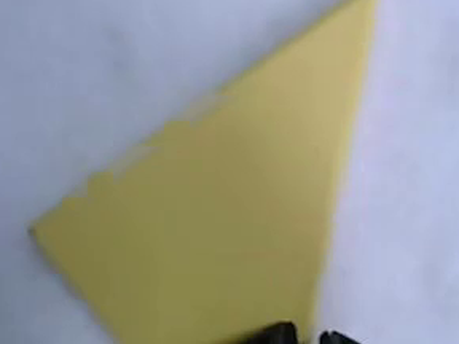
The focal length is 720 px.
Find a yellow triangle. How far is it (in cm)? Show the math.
Location: (192, 244)
Opposite edges: (201, 107), (319, 277)
Size in the image = sqrt((319 - 201)**2 + (277 - 107)**2) = 207 px
True size ~ 3.6 cm
Distance = focal length * true size / size in the image = 720 * 3.6 / 207 = 12.5 cm
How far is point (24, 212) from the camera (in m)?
0.126
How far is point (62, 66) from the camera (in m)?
0.118
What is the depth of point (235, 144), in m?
0.121
